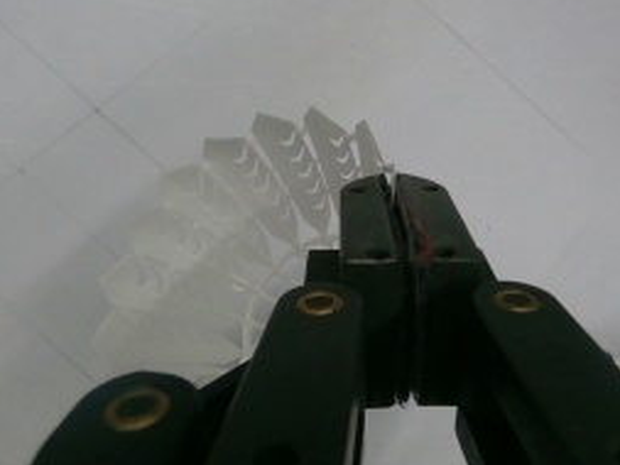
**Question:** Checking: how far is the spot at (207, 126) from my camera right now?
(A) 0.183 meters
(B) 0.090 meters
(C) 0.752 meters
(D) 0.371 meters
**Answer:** A

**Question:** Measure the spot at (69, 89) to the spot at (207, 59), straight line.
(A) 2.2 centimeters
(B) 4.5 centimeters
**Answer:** B

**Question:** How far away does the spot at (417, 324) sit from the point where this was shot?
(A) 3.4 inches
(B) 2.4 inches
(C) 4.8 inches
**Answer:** A

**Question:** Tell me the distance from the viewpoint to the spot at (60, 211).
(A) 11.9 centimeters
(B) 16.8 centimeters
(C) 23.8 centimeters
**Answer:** B

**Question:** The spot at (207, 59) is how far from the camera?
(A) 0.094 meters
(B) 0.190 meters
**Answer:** B

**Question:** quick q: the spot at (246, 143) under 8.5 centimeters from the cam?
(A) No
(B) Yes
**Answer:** A

